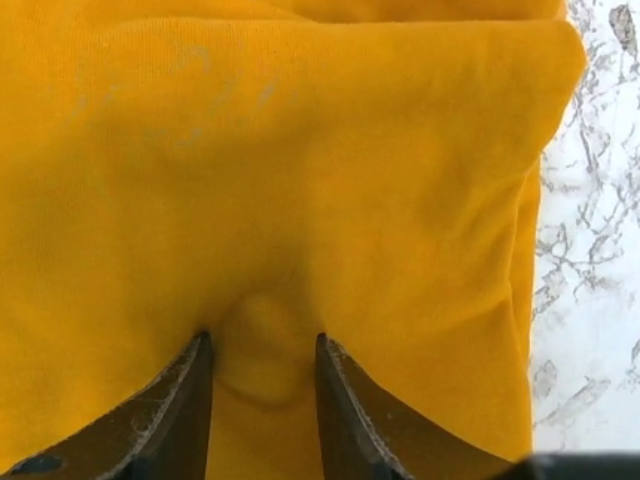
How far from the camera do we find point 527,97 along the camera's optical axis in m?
0.143

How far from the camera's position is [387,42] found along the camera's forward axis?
13.8cm

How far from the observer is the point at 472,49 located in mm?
141

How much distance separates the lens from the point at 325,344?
0.456ft

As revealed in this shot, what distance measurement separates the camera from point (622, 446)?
0.182 meters

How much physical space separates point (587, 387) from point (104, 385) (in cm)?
14.1

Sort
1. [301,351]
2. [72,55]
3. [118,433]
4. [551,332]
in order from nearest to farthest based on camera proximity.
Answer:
1. [118,433]
2. [72,55]
3. [301,351]
4. [551,332]

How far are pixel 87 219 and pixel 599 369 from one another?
0.153m

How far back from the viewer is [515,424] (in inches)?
6.19

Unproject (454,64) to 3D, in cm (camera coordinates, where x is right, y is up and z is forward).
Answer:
(3.1, 4.1, 14.0)

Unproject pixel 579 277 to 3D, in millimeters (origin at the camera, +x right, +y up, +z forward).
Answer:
(77, -11, 180)

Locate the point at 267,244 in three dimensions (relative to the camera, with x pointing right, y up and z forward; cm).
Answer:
(-1.3, -0.1, 14.1)

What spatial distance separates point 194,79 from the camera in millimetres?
128

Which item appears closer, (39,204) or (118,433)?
(118,433)

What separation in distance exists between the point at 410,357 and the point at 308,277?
3.6 centimetres

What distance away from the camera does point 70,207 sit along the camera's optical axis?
0.422 ft

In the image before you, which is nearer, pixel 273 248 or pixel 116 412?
pixel 116 412

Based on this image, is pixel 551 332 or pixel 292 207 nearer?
pixel 292 207

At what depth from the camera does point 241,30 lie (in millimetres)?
131

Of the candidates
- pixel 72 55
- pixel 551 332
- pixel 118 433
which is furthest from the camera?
pixel 551 332

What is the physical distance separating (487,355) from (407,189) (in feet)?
0.163

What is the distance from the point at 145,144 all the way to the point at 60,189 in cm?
2.2

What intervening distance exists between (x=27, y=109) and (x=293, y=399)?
96 mm
